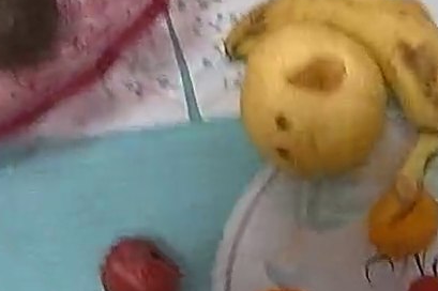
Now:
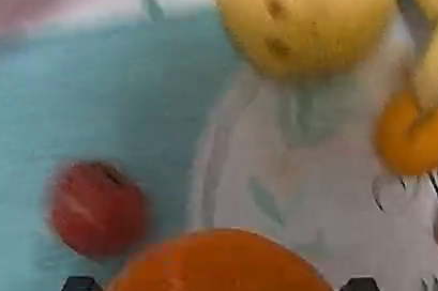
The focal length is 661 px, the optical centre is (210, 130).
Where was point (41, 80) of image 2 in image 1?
[103, 171]
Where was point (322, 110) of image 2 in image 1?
[328, 201]
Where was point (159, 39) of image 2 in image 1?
[198, 139]
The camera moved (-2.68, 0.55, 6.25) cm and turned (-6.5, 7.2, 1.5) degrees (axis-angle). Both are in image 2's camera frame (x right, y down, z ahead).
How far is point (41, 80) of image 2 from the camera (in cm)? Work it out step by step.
In image 1: (103, 171)
Lens distortion: too large to triangulate
Estimated depth ~ 25.2 cm
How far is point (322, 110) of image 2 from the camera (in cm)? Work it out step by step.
In image 1: (328, 201)
Lens distortion: small
Without the rotation = (328, 201) rotated by (6.5, -7.2, -1.5) degrees = (244, 123)
Shift in x = 244 - 322 = -78 px
Pixels from centre = 244 - 210 = 34 px
Depth = (focal length * move right - pixels from centre * move ahead) / shift = (661 * (-2.68) - 34 * 6.25) / (-78) = (-1771.48 - 212.5) / (-78) = -1983.98 / (-78) = 25.4 cm
